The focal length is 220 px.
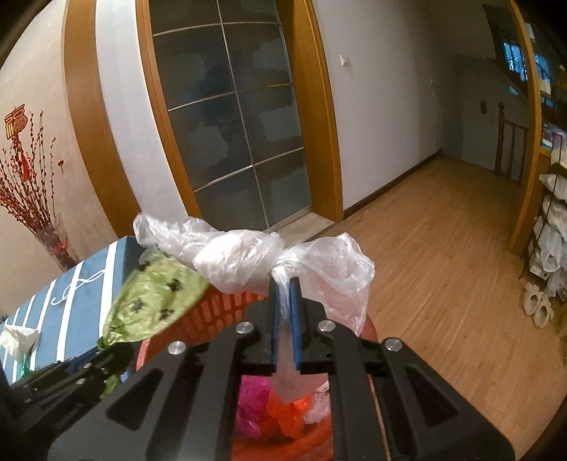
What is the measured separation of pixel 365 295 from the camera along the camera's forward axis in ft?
0.439

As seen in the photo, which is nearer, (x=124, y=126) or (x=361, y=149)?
(x=124, y=126)

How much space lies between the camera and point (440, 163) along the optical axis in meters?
2.516

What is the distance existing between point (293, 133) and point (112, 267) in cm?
145.3

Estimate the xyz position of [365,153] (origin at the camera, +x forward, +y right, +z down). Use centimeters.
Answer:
(161.1, 68.2, -64.2)

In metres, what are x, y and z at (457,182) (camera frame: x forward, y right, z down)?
(1.962, 2.129, -0.600)

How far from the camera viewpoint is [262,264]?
0.405ft

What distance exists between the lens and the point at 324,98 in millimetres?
1167

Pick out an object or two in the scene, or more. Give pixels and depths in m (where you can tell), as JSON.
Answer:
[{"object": "knotted clear white plastic bag", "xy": [230, 259]}, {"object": "green bag", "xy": [156, 301], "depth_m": 0.150}, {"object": "shoe rack", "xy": [553, 248]}]

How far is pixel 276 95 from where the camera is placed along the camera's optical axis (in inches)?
50.70

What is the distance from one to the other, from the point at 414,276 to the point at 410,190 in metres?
1.232

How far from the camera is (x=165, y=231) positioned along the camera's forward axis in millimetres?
127

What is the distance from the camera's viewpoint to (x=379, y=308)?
99.2 cm

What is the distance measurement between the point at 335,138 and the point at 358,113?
359 millimetres

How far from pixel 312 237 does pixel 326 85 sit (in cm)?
107.2

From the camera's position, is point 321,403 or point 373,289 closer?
point 321,403

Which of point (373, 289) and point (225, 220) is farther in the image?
point (225, 220)

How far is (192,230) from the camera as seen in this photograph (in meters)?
0.135
